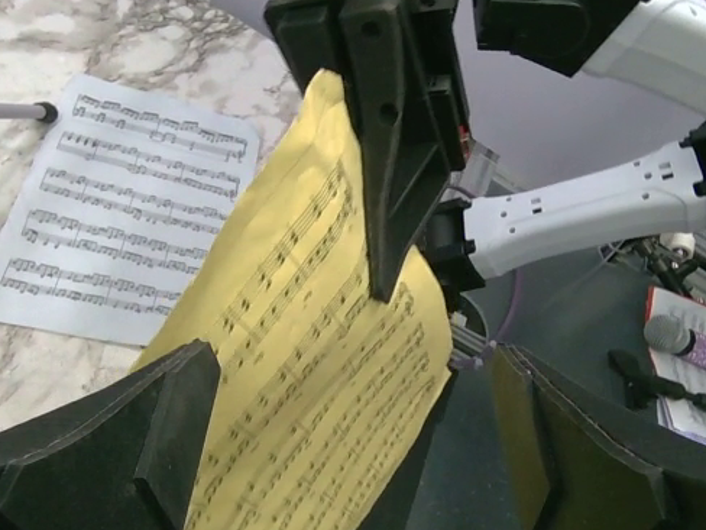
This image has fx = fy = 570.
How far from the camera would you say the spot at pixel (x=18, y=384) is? 18.3 inches
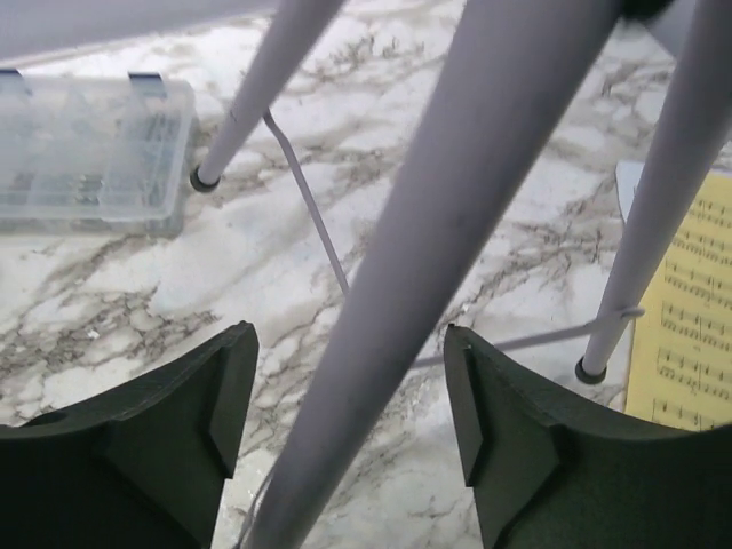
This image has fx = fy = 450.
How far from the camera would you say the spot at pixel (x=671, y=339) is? 13.8 inches
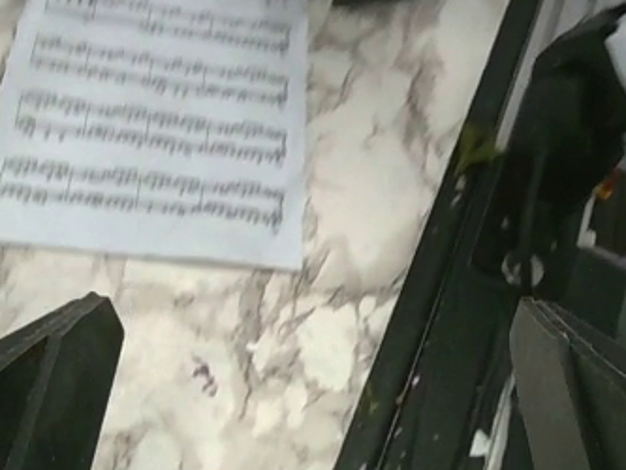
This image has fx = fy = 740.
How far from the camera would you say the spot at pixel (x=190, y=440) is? 16.5 inches
